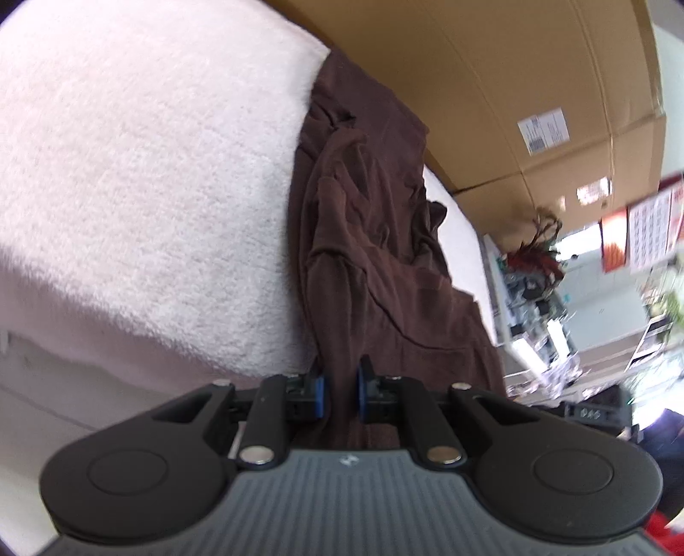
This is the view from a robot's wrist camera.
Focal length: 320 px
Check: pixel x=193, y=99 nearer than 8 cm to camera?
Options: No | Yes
No
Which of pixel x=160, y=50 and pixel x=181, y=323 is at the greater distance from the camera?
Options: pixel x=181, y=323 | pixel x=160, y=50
pixel x=160, y=50
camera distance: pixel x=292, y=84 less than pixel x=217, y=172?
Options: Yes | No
No
